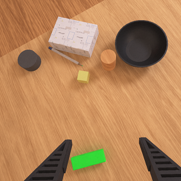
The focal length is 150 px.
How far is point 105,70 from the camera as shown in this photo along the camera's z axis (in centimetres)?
40.6

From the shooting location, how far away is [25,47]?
0.46 m

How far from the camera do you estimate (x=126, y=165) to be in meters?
0.35

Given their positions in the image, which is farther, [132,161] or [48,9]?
[48,9]

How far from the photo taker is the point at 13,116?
16.34 inches

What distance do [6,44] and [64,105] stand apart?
4.120 ft

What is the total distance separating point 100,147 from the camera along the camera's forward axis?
0.36 metres

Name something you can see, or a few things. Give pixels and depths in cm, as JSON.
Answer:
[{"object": "cylinder", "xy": [108, 59], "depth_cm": 35.9}, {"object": "box", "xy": [74, 36], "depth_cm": 39.8}, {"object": "bowl", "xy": [141, 43], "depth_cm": 40.4}, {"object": "block", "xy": [88, 159], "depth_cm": 34.5}, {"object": "cube", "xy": [83, 76], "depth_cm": 38.5}, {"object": "pen", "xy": [64, 56], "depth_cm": 42.5}]

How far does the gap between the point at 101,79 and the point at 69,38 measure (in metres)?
0.14

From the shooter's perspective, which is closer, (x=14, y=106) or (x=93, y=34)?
(x=93, y=34)

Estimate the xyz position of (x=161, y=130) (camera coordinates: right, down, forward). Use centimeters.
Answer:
(16.7, 9.5, 35.3)

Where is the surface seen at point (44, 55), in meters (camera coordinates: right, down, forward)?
(-0.128, -0.099, 0.442)

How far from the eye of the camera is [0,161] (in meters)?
0.39

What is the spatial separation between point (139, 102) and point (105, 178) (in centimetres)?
19.5

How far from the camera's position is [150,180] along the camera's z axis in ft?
1.10

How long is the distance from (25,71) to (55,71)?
0.280 ft

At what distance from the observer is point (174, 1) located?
0.42 metres

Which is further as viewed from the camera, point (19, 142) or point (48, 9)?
point (48, 9)
